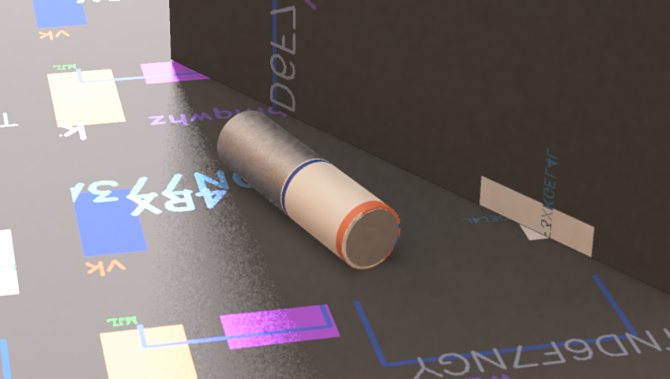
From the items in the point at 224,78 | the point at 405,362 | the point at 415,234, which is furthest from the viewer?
the point at 224,78

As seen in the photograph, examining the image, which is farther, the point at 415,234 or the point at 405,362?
the point at 415,234

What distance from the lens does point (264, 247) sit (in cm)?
46.6

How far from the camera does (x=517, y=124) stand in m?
0.47

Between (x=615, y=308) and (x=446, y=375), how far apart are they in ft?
0.18

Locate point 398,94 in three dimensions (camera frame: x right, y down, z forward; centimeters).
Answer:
(1.8, -2.7, 49.6)

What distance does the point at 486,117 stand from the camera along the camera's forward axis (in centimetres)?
47.4

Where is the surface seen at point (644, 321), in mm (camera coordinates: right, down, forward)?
(77, 33, 438)

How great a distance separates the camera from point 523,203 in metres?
0.47

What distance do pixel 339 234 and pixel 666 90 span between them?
0.09 meters

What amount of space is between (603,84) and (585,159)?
2.3cm

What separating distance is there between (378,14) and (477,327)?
10.3 centimetres

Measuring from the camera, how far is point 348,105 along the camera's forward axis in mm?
512

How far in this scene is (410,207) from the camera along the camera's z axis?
1.596 feet

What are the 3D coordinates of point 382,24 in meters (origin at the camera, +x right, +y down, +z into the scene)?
(0.013, -0.046, 0.491)

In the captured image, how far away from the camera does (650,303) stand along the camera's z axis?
0.45 metres

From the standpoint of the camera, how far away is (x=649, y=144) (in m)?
0.44

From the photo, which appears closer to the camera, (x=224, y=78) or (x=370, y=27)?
(x=370, y=27)

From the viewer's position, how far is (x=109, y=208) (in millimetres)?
483

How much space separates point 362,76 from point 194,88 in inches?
2.76

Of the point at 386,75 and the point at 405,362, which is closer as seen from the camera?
the point at 405,362

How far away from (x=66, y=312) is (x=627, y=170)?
0.14m

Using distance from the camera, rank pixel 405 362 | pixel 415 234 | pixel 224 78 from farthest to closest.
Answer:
pixel 224 78 → pixel 415 234 → pixel 405 362
